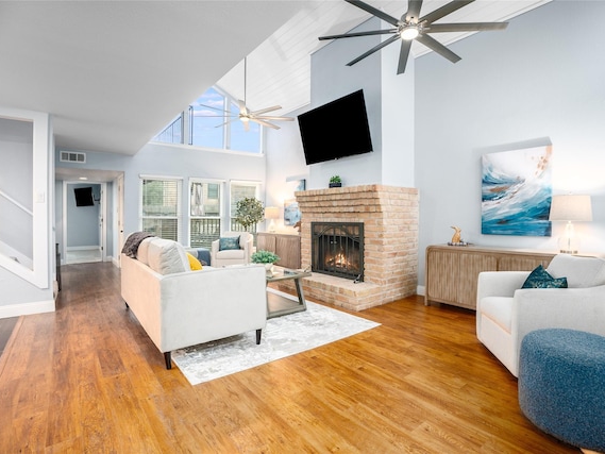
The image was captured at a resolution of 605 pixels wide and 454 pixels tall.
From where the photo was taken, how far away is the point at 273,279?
3.69 meters

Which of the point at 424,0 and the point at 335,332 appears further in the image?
the point at 424,0

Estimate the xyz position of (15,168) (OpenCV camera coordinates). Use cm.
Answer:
(-422, -86, 502)

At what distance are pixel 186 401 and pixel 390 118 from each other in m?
4.01

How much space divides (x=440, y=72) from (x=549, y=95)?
1436 millimetres

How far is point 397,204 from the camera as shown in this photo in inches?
175

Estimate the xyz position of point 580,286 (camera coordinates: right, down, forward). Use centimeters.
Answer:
(210, 45, 239)

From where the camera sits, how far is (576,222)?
11.1ft

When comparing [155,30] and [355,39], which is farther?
[355,39]

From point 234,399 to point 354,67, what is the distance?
4352 millimetres

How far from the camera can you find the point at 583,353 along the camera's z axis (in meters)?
1.60

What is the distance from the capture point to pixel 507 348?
2299 millimetres

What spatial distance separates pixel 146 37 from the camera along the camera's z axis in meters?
2.49

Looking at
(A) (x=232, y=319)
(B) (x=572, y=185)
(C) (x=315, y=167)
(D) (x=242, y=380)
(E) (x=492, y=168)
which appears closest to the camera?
(D) (x=242, y=380)

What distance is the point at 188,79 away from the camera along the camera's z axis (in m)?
3.26

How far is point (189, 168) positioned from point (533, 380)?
771 cm

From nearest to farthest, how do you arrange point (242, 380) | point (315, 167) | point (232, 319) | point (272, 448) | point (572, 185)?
point (272, 448), point (242, 380), point (232, 319), point (572, 185), point (315, 167)

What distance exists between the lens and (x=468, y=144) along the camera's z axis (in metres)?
4.25

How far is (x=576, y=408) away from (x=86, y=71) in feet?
14.1

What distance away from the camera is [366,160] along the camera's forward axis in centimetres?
457

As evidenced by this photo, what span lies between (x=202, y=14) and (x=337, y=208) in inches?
122

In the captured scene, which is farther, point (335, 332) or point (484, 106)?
point (484, 106)

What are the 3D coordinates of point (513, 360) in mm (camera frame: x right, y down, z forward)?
(1465, 930, 2215)
